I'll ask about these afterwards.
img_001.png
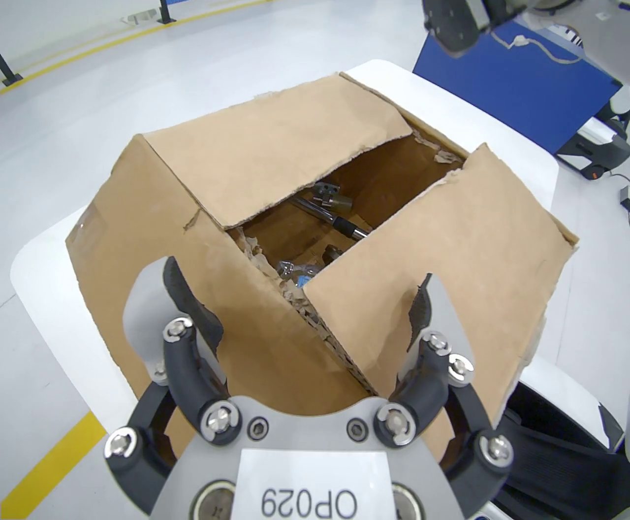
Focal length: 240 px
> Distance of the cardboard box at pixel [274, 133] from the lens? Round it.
approximately 8 inches
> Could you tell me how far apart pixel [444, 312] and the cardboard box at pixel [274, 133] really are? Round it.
approximately 7 inches
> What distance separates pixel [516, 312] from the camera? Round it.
approximately 6 inches
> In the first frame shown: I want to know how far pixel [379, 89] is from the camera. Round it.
approximately 23 inches
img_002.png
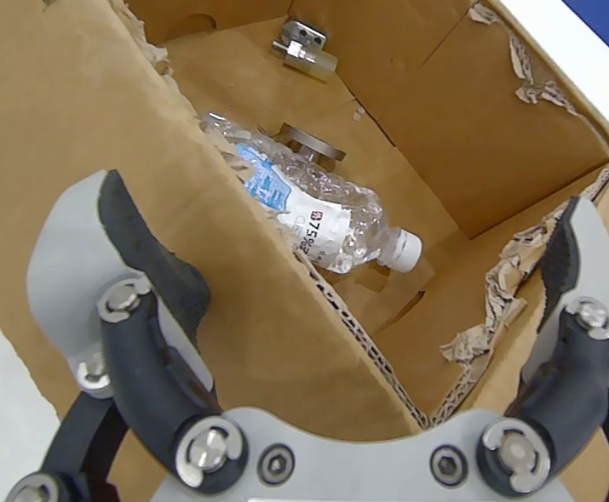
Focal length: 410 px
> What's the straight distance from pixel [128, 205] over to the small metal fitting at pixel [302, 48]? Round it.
approximately 12 inches
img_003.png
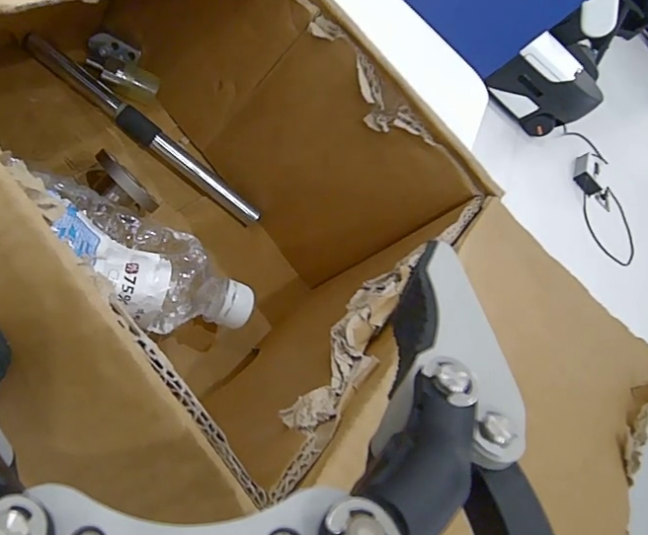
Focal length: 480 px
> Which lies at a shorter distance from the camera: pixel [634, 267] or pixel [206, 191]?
pixel [206, 191]
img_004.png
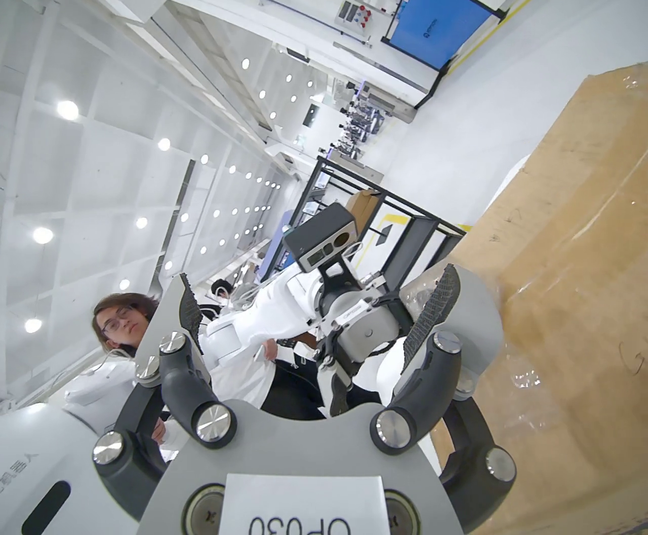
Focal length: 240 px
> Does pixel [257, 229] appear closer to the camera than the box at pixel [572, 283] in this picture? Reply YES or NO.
NO
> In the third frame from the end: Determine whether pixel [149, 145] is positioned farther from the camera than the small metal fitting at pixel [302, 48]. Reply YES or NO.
NO
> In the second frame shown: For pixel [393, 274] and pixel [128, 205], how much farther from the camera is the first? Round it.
approximately 9 inches
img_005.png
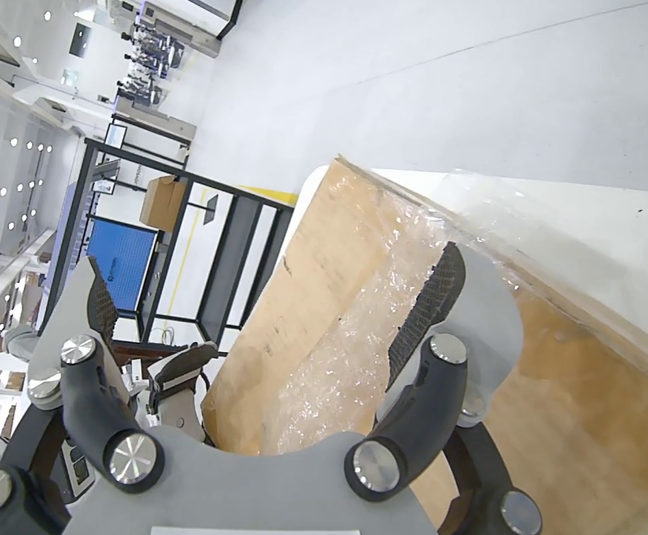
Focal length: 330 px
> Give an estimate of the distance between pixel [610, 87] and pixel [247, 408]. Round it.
approximately 40 inches
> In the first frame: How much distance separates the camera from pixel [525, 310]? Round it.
approximately 6 inches
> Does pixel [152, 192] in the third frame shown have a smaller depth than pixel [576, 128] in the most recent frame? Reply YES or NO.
YES
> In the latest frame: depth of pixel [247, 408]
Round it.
approximately 11 inches
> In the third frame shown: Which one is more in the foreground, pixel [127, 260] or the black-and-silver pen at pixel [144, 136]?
pixel [127, 260]
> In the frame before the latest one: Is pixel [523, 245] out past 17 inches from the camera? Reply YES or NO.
NO
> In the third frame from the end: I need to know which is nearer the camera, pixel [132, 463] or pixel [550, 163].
pixel [132, 463]
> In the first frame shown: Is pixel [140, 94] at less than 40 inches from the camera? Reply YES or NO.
NO
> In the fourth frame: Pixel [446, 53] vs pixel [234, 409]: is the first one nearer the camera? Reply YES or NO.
NO
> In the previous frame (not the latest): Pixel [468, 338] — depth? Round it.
approximately 3 inches
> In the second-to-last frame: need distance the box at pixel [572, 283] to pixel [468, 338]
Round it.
approximately 5 inches
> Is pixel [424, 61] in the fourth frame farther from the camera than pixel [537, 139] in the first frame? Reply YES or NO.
YES
